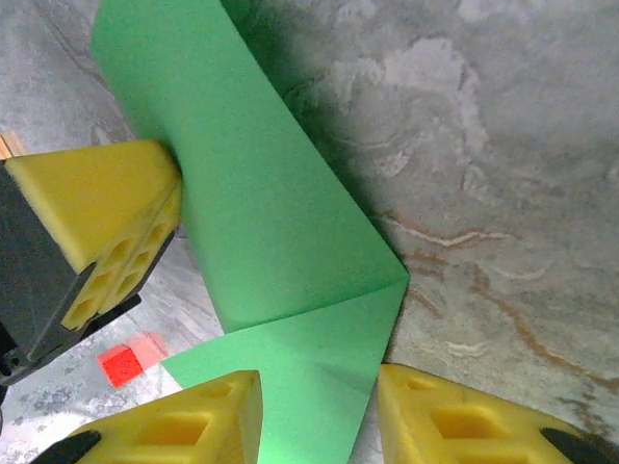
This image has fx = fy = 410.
Of pixel 165,185 and pixel 264,229, the one in front from the camera's view is pixel 264,229.
Pixel 9,180 sits 105mm from the camera.
Seen from the camera, pixel 286,295 lies at a depth of 108mm.
Pixel 380,122 has a depth from the camera of 66mm.
As far as I can tell, pixel 317,78 is 72mm from the camera.
As far as I can tell, pixel 32,21 is 186mm from the camera.
As the crow flies, pixel 264,229 to pixel 317,78 is 41mm.
